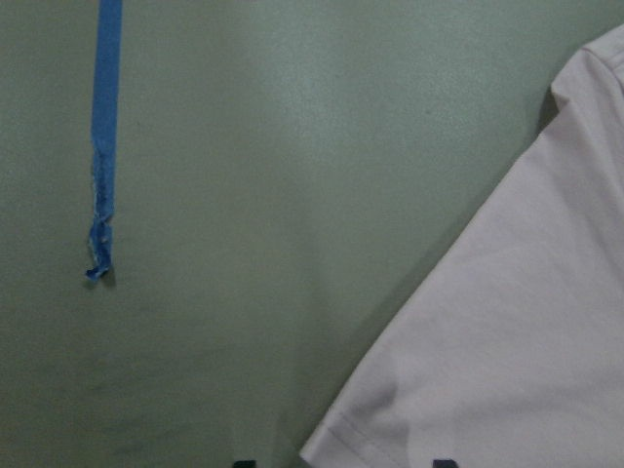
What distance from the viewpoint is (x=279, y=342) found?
17.3 centimetres

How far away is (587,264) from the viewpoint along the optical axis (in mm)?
190

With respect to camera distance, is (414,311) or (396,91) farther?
(396,91)

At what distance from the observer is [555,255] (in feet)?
0.625

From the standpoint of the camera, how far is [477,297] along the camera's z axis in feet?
0.603

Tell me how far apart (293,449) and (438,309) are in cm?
7.7

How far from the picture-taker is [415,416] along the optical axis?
0.172m

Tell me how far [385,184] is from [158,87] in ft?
0.341

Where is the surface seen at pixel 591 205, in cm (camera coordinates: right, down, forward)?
(12.1, -1.4, 19.7)

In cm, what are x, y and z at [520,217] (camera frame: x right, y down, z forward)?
(8.8, -0.8, 19.3)

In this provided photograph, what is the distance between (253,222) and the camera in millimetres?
182

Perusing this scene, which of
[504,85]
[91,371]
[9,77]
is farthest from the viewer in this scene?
[504,85]

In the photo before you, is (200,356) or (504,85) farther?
(504,85)

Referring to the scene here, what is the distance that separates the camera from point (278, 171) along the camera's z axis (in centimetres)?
18.8

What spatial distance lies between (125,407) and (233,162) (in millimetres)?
101

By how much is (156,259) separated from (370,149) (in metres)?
0.099

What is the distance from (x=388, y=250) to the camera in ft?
0.606

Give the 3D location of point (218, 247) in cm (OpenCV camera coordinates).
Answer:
(-3.7, 0.4, 17.9)

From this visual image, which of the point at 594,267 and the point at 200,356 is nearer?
the point at 200,356

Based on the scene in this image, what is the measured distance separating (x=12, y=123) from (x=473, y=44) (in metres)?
0.202

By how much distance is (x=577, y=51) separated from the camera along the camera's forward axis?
21.3cm

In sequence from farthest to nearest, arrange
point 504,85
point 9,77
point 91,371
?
point 504,85, point 9,77, point 91,371

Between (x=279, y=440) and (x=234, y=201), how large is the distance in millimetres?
92
